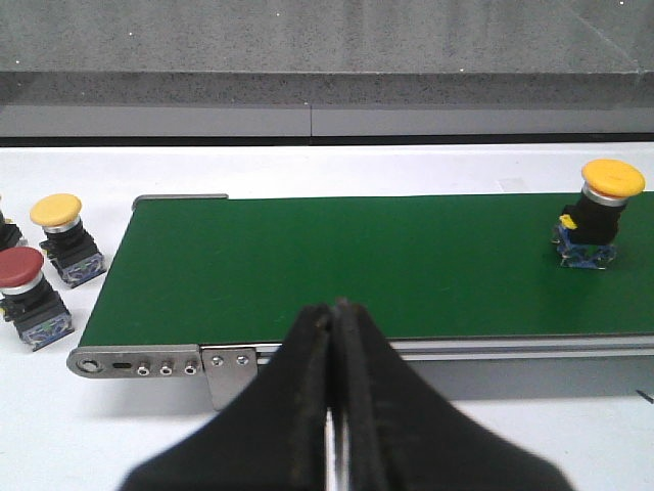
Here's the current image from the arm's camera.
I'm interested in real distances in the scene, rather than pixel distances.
The distance from the point at x=634, y=308 to the point at x=526, y=386 is 3.6 inches.
In camera coordinates, the point at x=526, y=386 has a depth of 14.6 inches.
In terms of distance to the camera, between the point at x=251, y=116 and the point at x=180, y=407 the larger belongs to the point at x=251, y=116.
